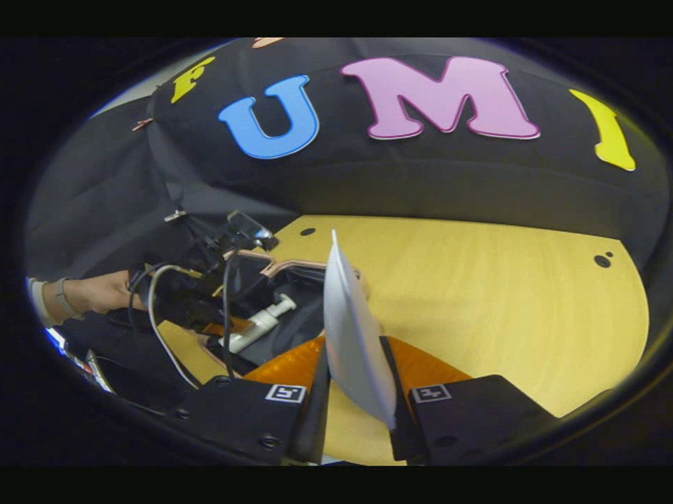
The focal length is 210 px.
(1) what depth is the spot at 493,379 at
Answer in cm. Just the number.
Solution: 5.4
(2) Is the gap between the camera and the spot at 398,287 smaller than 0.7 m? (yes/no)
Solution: Yes
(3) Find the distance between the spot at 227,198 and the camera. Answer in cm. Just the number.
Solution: 77.9
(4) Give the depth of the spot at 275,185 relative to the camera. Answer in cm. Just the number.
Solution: 69.5
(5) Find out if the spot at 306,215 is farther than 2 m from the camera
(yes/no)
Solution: No
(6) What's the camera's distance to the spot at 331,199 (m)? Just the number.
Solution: 0.667
